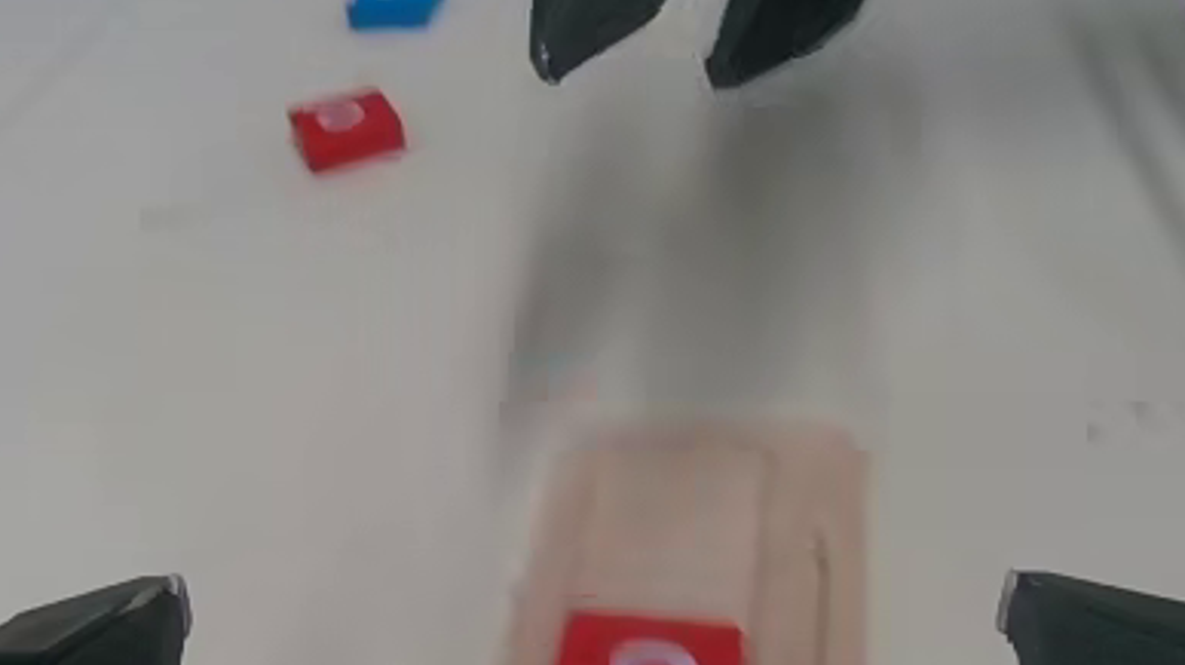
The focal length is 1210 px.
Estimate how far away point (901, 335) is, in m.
0.271
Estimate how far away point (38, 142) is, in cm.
38.7
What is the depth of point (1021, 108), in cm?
33.2
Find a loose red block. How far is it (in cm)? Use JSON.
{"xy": [350, 130], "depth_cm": 34.8}
